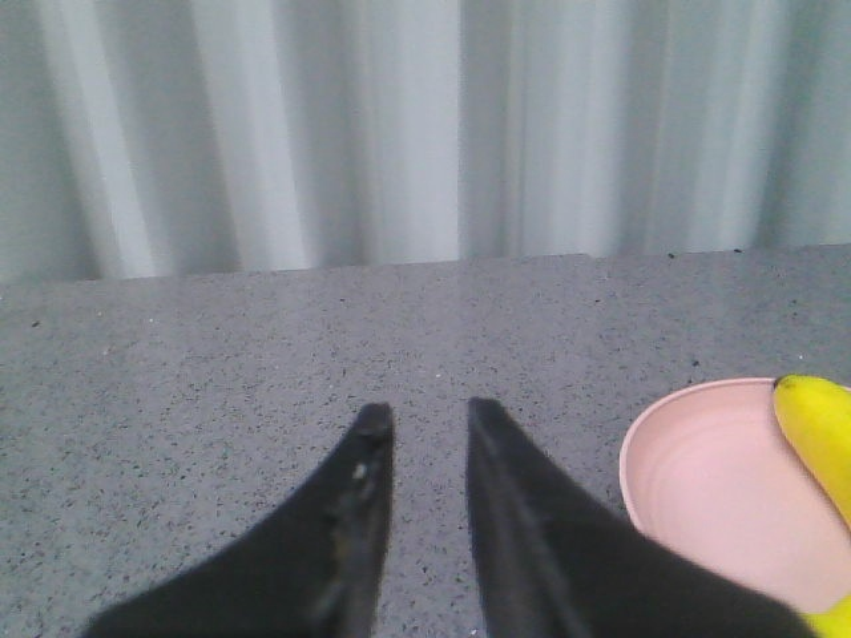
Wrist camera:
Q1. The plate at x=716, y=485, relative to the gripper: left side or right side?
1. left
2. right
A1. 2.

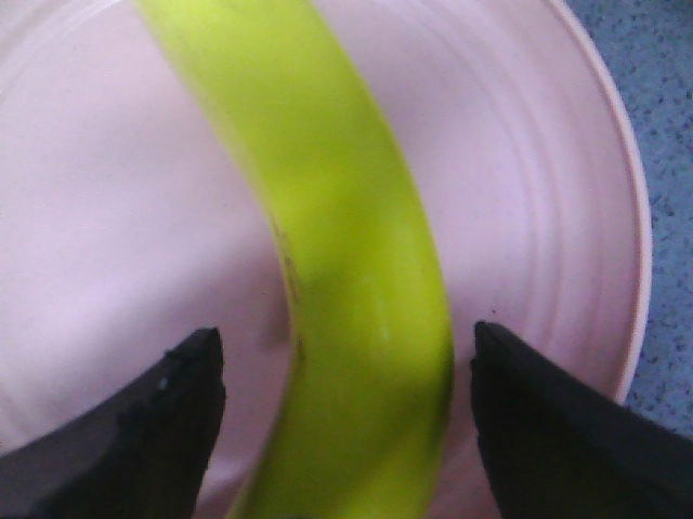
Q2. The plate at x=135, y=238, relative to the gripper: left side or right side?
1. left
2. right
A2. 1.

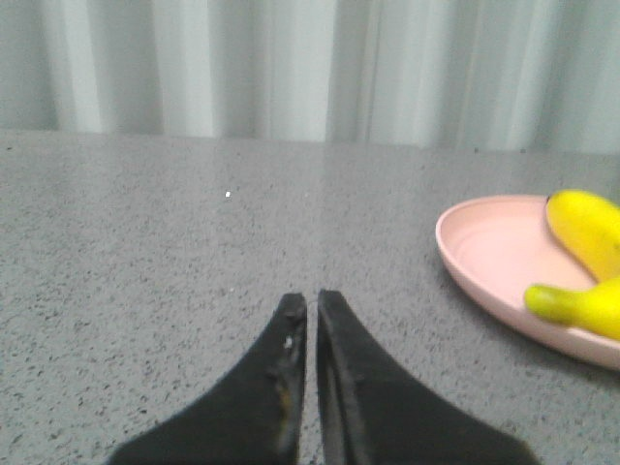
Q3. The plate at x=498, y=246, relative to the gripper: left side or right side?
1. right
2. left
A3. 1.

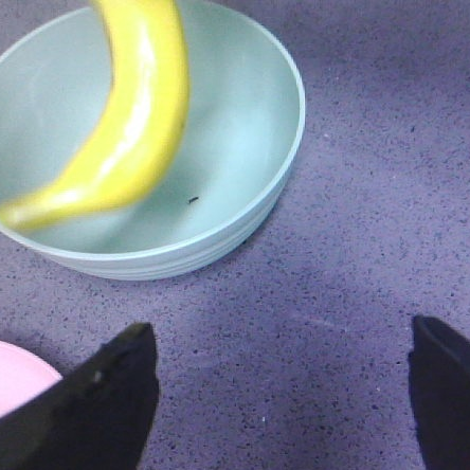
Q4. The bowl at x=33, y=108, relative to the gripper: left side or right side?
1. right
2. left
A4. 2.

